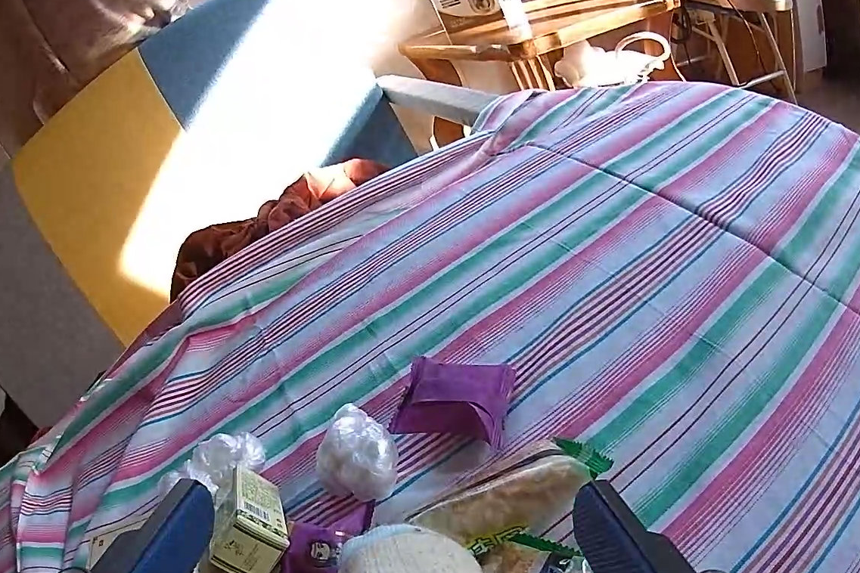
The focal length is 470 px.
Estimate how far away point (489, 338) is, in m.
0.296
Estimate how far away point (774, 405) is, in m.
0.179
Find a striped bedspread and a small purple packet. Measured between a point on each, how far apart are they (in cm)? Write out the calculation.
Striped bedspread: at (719, 289), depth ~ 23.9 cm
Small purple packet: at (450, 398), depth ~ 24.3 cm
Gap across the image ~ 18.7 cm
Depth gap = 24.3 - 23.9 = 0.4 cm
Total distance = sqrt(gap across the image**2 + depth gap**2) = sqrt(18.7**2 + 0.4**2) = 18.7 cm
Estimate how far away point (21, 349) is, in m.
0.830
